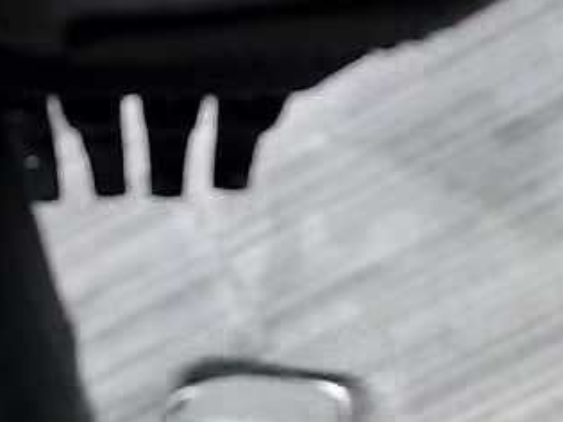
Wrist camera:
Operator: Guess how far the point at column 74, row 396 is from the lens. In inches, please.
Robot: 3.1in
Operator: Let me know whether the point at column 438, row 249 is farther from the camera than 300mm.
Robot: yes
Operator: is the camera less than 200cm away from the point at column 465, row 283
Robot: yes
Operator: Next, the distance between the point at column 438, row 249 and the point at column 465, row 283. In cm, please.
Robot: 4.4cm
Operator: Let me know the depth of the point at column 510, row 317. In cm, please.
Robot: 62.0cm
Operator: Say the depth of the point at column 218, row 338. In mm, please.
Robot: 635mm
